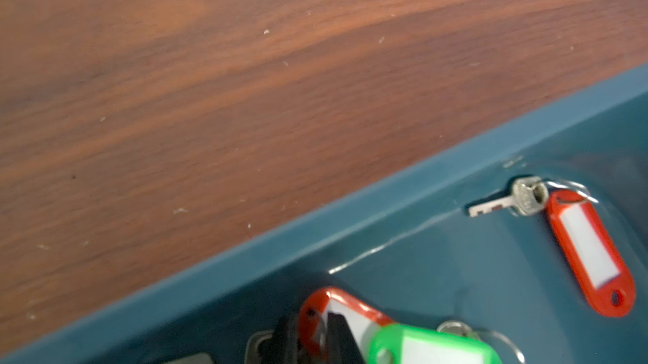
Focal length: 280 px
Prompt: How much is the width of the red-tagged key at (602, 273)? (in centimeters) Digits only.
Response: 1.9

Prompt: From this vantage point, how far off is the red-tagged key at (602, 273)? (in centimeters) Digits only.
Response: 10.9

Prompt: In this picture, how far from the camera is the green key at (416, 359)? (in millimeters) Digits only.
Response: 92

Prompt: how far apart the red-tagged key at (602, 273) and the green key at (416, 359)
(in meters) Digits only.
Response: 0.083

